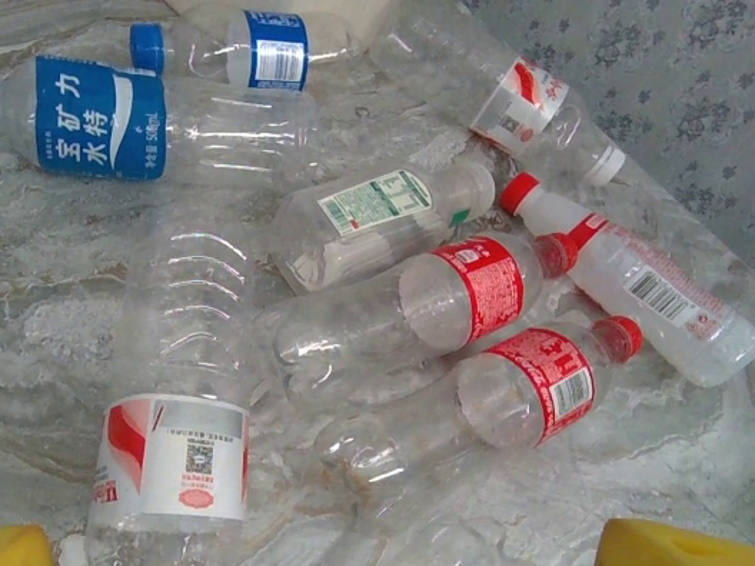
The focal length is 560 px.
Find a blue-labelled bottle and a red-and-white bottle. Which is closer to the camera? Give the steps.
Blue-labelled bottle: at (79, 117), depth: about 29.7 cm
Red-and-white bottle: at (708, 342), depth: about 37.2 cm
Compare the depths: 29.7 < 37.2
Closer to the camera: blue-labelled bottle
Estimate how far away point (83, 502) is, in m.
0.26
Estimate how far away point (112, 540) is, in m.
0.22
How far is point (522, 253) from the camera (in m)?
0.34
